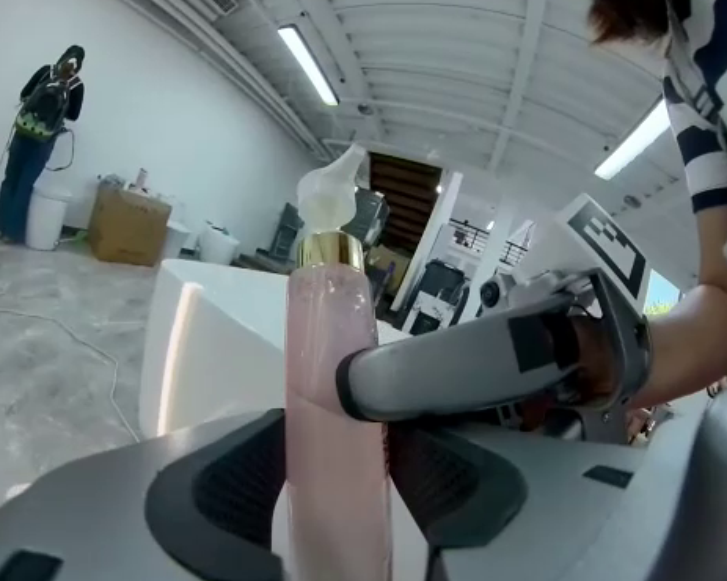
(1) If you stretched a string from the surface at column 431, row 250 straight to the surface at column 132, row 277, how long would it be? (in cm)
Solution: 350.2 centimetres.
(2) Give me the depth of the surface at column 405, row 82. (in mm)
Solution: 2156 millimetres.
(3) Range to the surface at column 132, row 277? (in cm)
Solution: 138.0 centimetres.
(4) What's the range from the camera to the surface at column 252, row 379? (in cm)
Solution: 36.8 centimetres.
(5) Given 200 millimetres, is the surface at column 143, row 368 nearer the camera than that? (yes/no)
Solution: No.
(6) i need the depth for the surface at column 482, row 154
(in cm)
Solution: 286.3 centimetres.
